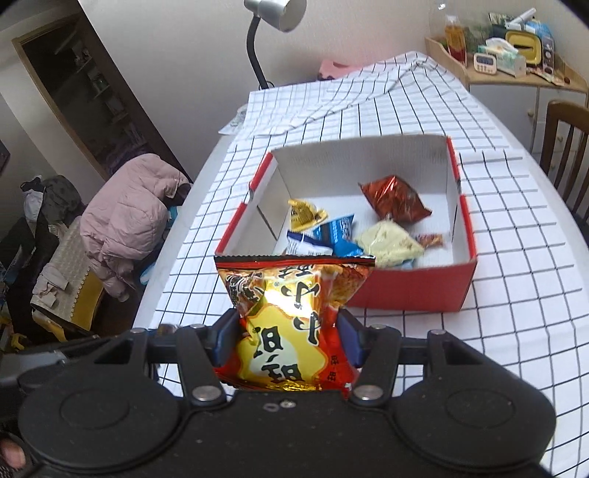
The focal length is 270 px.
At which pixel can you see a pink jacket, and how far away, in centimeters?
[124,220], 93.0 centimeters

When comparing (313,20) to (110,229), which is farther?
(110,229)

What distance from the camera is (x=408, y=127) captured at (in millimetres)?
532

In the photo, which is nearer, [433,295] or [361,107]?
[433,295]

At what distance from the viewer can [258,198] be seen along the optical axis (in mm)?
390

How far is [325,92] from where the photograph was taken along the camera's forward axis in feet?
2.52

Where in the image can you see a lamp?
[274, 14]

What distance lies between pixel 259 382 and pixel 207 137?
1.30 m

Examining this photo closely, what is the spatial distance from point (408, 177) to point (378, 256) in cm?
16.7

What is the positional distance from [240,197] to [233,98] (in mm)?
725

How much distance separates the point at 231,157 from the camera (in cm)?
70.0

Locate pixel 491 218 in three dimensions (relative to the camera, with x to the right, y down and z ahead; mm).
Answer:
(303, -49, 329)

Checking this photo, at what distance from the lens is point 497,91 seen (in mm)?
542

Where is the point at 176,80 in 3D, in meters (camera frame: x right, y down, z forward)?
(-0.495, -0.747, 0.958)

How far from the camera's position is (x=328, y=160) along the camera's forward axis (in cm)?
41.3

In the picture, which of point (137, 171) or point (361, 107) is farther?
point (137, 171)

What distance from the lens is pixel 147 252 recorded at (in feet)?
3.25

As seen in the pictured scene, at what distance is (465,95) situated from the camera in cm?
54.0

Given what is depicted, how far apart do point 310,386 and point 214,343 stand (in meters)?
0.05
